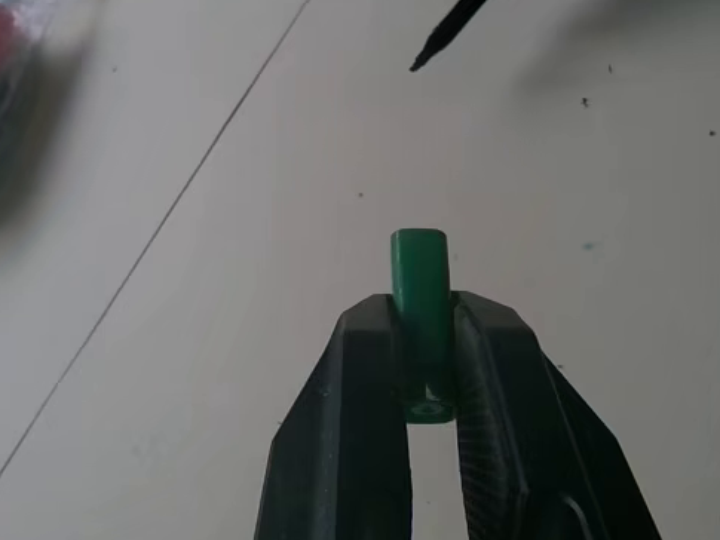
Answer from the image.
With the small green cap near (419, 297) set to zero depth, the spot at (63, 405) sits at 0.119 m.
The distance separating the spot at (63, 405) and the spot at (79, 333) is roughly 0.032 m.
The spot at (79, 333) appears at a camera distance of 0.232 m.
